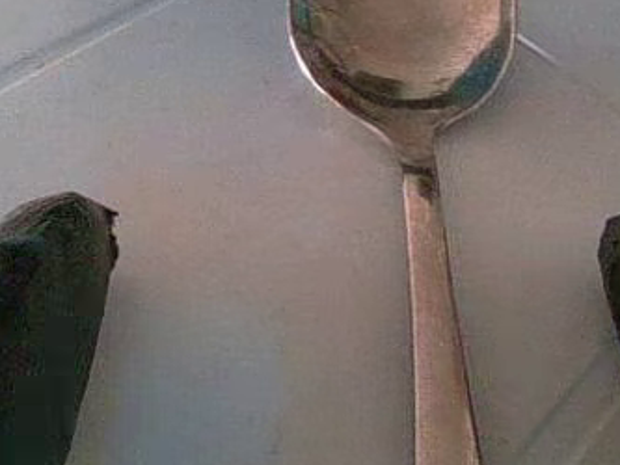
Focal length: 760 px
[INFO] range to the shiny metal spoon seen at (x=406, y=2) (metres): 0.125
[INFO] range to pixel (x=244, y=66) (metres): 0.135
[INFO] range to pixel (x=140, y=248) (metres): 0.110
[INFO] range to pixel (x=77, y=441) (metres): 0.093
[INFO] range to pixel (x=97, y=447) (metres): 0.092
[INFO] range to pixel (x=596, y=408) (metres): 0.097
